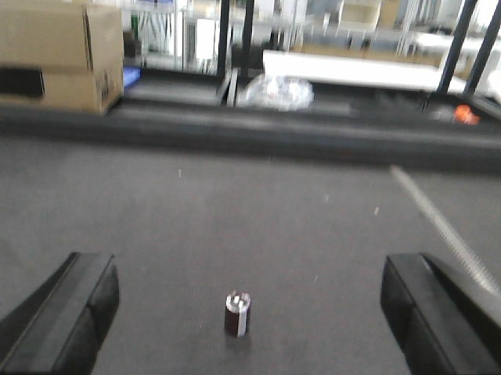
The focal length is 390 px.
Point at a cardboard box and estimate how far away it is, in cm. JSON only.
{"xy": [61, 56], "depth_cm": 84.8}
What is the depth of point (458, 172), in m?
0.929
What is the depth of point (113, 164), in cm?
82.3
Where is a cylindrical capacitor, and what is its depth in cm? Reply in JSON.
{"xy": [237, 314], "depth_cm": 44.3}
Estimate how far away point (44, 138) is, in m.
0.905
